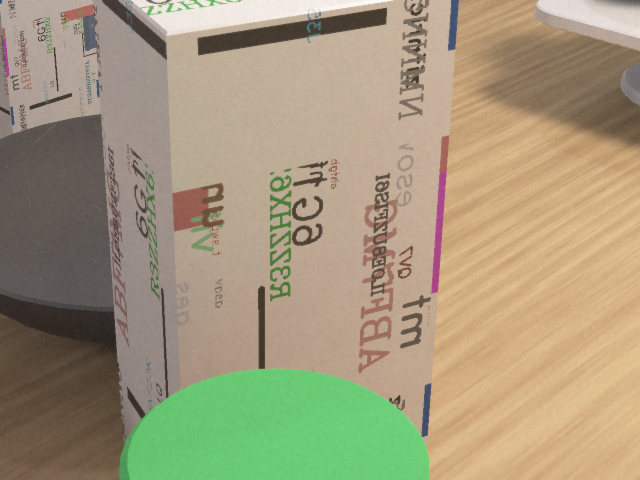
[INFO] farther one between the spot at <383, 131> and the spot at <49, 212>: spot at <49, 212>
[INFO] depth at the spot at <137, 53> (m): 0.37
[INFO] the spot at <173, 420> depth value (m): 0.33
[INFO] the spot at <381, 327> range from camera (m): 0.43
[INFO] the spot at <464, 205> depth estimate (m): 0.65
